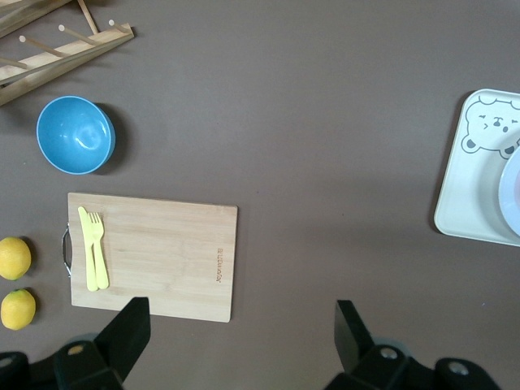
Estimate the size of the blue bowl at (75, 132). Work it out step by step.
Physical span ≈ 13.0 cm
Edges: (49, 160), (100, 109)
Span in the image = √((100 − 49)² + (160 − 109)²) = 72 px
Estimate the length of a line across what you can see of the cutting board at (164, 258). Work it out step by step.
Physical span ≈ 32.2 cm
Edges: (73, 251), (233, 264)
Span in the image = √((233 − 73)² + (264 − 251)²) = 161 px
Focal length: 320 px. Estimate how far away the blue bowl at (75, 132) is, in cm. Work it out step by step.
Distance = focal length × physical span ÷ span in the image = 320 × 13.0 ÷ 72 = 57.8 cm
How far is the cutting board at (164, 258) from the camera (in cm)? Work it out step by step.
Distance = focal length × physical span ÷ span in the image = 320 × 32.2 ÷ 161 = 64.0 cm
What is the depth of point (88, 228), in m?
0.606
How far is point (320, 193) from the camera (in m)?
0.593
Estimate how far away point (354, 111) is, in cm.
56.5
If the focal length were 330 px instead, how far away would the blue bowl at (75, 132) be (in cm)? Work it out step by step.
Distance = focal length × physical span ÷ span in the image = 330 × 13.0 ÷ 72 = 59.6 cm
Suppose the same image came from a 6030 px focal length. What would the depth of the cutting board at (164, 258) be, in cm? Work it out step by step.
Distance = focal length × physical span ÷ span in the image = 6030 × 32.2 ÷ 161 = 1206.0 cm
